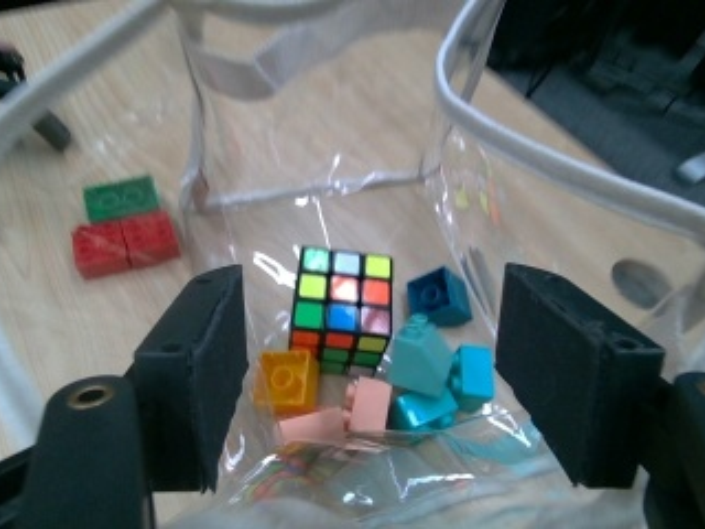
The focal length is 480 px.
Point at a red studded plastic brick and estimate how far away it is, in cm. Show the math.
Location: (148, 234)
Edge pixels: (144, 213), (156, 262)
Size in pixels = √((156 - 144)² + (262 - 213)²) = 50 px
Actual size ≈ 3.6 cm
Depth = focal length · actual size / size in pixels = 480 · 3.6 / 50 = 34.6 cm
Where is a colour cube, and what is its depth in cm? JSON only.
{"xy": [340, 320], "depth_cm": 26.4}
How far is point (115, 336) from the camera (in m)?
0.30
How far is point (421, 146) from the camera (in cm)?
43.7
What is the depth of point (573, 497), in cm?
27.7
